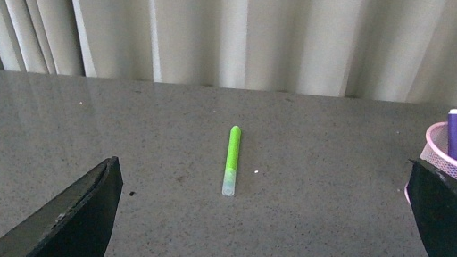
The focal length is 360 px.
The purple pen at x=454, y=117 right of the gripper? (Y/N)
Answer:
Y
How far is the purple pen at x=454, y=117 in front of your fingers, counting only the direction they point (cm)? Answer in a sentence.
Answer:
Projected onto the approach axis, the distance from the fingertips to the purple pen at x=454, y=117 comes to 28.2 cm.
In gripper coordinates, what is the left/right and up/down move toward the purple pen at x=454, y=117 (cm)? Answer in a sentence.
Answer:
To center the purple pen at x=454, y=117 on the tool axis, the gripper moves 26.6 cm to the right and 16.6 cm down.
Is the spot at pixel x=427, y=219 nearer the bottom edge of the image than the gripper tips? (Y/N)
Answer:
Y.
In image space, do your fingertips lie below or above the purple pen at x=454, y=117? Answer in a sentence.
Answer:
In the camera image, the fingertips are below the purple pen at x=454, y=117.
